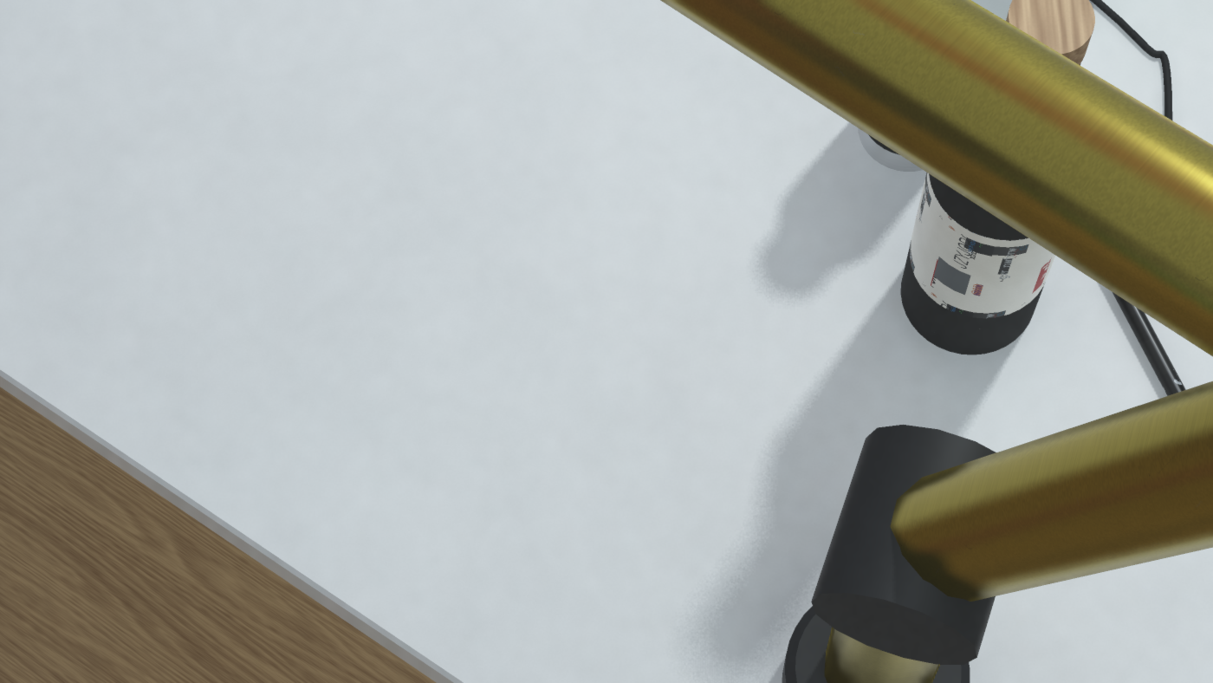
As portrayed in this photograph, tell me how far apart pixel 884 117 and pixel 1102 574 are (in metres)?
0.415

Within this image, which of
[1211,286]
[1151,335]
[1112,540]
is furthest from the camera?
[1151,335]

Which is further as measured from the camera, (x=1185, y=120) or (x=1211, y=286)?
(x=1185, y=120)

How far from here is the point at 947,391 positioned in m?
0.959

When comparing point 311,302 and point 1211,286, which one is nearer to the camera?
point 1211,286

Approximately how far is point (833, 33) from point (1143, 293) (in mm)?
104

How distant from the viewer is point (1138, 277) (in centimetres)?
53.2

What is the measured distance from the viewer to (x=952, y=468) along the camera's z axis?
692 millimetres

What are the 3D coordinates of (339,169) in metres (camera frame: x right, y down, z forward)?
(-0.123, -0.079, 1.009)

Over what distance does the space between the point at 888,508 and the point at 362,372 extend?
0.329m

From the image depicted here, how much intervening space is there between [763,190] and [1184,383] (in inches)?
8.07

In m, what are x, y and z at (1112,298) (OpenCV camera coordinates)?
(0.225, -0.019, 0.974)

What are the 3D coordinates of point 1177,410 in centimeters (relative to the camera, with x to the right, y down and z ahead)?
(15.0, 1.8, 57.8)

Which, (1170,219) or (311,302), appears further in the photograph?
(311,302)

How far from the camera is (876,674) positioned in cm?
80.6

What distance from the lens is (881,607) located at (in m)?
0.702

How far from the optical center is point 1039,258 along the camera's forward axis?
34.83 inches

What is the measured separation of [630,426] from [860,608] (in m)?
0.260

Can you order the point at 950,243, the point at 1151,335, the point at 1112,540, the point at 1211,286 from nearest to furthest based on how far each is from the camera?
1. the point at 1211,286
2. the point at 1112,540
3. the point at 950,243
4. the point at 1151,335

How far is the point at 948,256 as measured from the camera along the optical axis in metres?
0.891

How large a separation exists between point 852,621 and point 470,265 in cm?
32.4

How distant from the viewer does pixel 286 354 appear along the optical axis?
974 mm

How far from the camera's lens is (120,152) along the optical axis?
3.333ft
